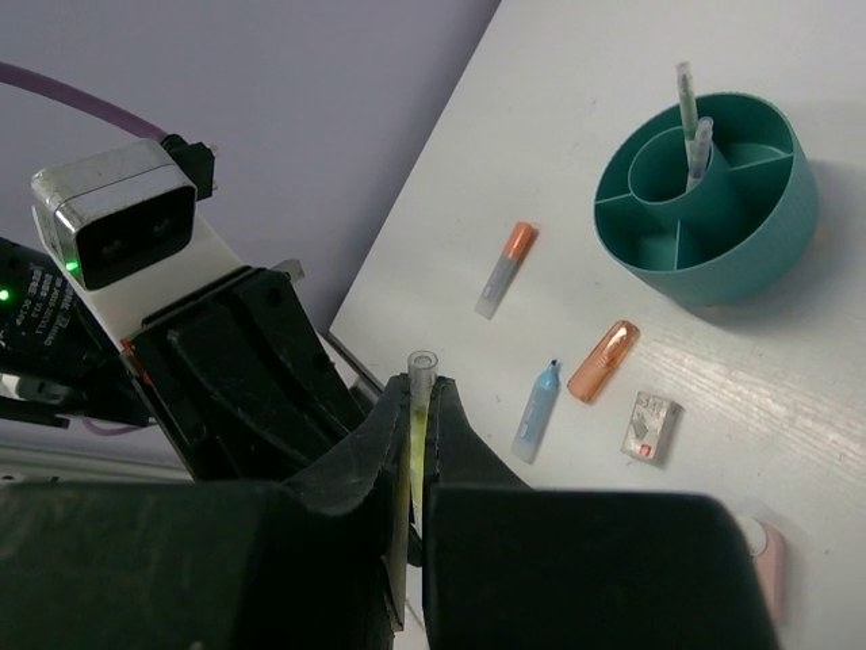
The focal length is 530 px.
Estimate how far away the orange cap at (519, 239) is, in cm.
60.0
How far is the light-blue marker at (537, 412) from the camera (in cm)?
52.5
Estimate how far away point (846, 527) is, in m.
0.338
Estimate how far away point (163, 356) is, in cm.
19.0
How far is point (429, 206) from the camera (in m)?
0.786
